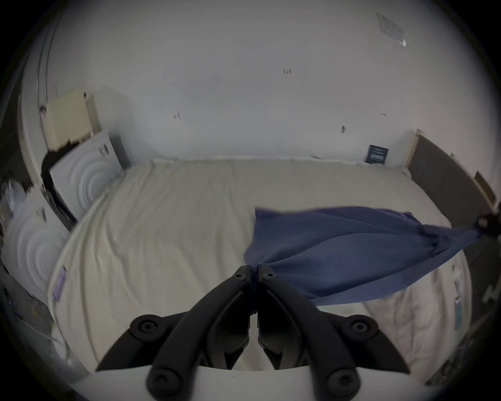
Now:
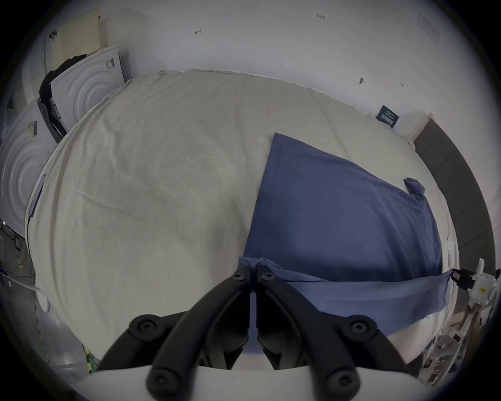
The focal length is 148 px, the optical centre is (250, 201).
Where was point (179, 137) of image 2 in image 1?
[166, 260]
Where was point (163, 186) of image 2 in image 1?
[162, 308]
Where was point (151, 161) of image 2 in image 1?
[149, 284]
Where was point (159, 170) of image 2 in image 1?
[156, 293]
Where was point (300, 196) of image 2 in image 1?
hidden
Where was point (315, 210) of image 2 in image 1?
hidden
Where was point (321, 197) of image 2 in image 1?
hidden
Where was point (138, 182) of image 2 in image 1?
[143, 302]
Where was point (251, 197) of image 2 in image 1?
hidden
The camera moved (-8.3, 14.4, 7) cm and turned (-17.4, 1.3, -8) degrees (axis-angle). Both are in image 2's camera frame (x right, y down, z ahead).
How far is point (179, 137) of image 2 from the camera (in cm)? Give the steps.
Same point in image 1: (166, 260)
Lens distortion: too large to triangulate
Depth by eye ≈ 25.6 cm
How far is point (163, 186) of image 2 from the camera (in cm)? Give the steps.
Same point in image 1: (162, 308)
Lens distortion: too large to triangulate
Depth by eye ≈ 20.1 cm
